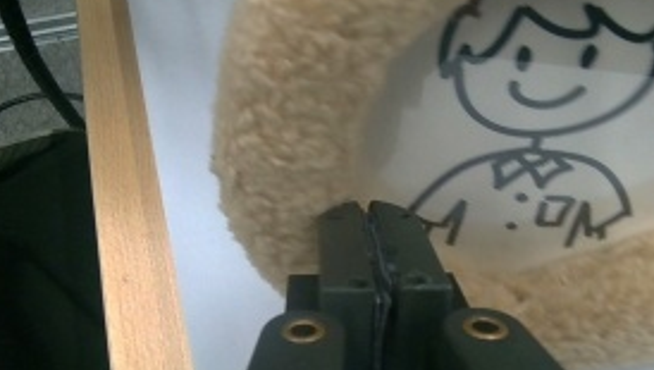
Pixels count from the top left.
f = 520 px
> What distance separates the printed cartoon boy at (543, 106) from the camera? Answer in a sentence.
From where the picture was taken, the printed cartoon boy at (543, 106) is about 10.4 centimetres away.
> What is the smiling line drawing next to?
It is next to a fluffy beige piece that curves around it.
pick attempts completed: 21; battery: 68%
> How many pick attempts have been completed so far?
21 pick attempts have been completed.
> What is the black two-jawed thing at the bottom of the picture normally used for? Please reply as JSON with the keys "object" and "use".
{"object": "gripper", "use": "grasping and holding objects"}
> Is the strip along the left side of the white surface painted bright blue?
No, it is a light wood colour.
